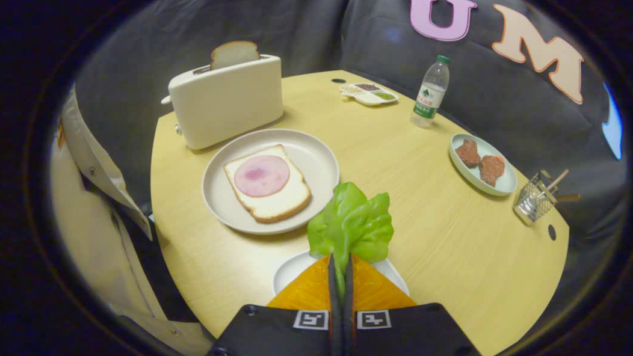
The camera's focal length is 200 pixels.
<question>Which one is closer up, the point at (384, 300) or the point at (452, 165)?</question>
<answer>The point at (384, 300)</answer>
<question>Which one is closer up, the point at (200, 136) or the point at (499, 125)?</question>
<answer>The point at (200, 136)</answer>
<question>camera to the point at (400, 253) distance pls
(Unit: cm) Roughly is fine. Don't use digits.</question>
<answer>Twenty-three centimetres</answer>
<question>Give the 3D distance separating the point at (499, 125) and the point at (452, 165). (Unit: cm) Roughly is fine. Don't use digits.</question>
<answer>Thirty-five centimetres</answer>
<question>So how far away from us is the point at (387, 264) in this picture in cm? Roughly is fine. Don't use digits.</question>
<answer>Twenty-one centimetres</answer>
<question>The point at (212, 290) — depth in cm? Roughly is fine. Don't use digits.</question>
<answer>Nineteen centimetres</answer>
